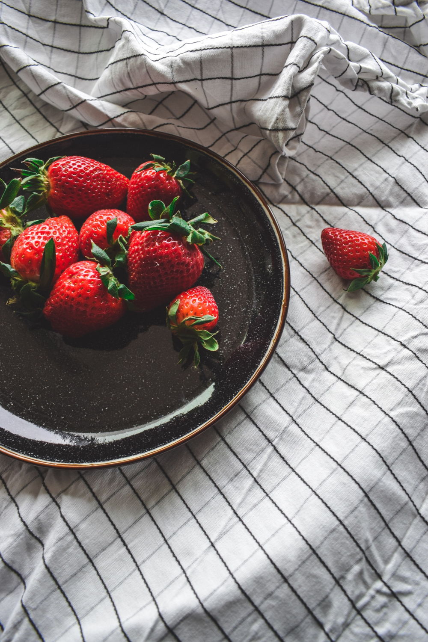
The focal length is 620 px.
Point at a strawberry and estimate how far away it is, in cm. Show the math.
Location: (164, 255)
Endpoints: (140, 311), (176, 197)
Size in the image = sqrt((176 - 140)^2 + (311 - 197)^2) = 120 px
Physical size ≈ 5.4 cm
Distance = focal length * physical size / size in the image = 620 * 5.4 / 120 = 27.9 cm
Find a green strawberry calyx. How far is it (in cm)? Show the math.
Location: (179, 225)
Endpoints: (148, 213), (218, 239)
Size in the image = sqrt((218 - 148)^2 + (239 - 213)^2) = 75 px
Physical size ≈ 3.3 cm
Distance = focal length * physical size / size in the image = 620 * 3.3 / 75 = 27.3 cm
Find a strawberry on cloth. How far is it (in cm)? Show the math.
Location: (353, 255)
Endpoints: (322, 231), (378, 275)
Size in the image = sqrt((378 - 322)^2 + (275 - 231)^2) = 71 px
Physical size ≈ 3.6 cm
Distance = focal length * physical size / size in the image = 620 * 3.6 / 71 = 31.4 cm
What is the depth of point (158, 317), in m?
0.300
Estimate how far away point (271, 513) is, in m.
0.286
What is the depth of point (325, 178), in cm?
34.1
